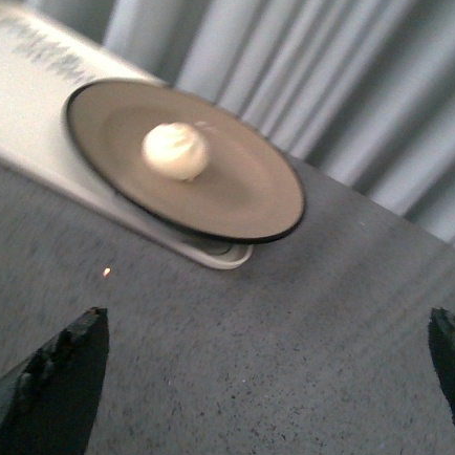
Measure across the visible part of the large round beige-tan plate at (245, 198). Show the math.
Actual size ≈ 22.9 cm
Edges: (68, 99), (298, 220)
Size in the image = √((298 - 68)² + (220 - 99)²) = 260 px
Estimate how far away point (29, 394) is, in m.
0.068
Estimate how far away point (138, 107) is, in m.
0.432
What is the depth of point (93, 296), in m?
0.283
